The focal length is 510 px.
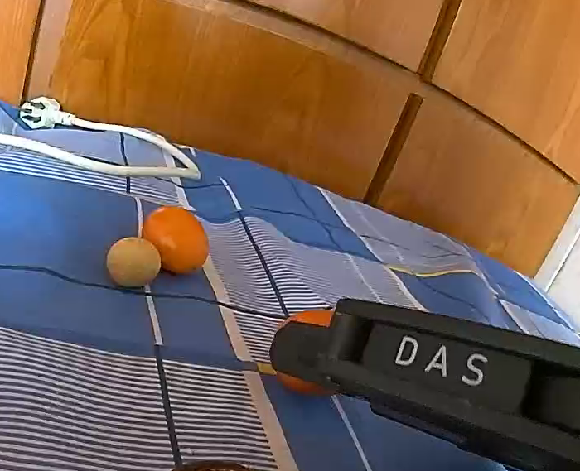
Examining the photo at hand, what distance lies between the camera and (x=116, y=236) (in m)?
0.27

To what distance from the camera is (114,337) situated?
0.19 metres

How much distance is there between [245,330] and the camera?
24.2 cm

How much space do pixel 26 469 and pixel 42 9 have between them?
0.42 meters

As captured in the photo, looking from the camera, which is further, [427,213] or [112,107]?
[427,213]

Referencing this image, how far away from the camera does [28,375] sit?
0.15 m

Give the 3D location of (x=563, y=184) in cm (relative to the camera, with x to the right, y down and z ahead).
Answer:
(42.9, -11.0, 72.1)

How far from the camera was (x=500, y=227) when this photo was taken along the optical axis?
2.338 ft

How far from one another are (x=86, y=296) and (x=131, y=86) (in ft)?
1.00

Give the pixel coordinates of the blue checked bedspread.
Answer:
(38,392)

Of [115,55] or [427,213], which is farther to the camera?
[427,213]

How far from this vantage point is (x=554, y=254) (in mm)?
776

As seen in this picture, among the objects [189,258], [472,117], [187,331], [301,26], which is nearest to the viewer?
[187,331]

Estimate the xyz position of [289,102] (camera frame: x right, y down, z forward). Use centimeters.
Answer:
(0.5, -14.0, 52.3)

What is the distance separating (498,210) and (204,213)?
0.50 m

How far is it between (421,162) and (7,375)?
0.55m

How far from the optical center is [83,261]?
0.772 feet

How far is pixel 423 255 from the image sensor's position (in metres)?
0.50
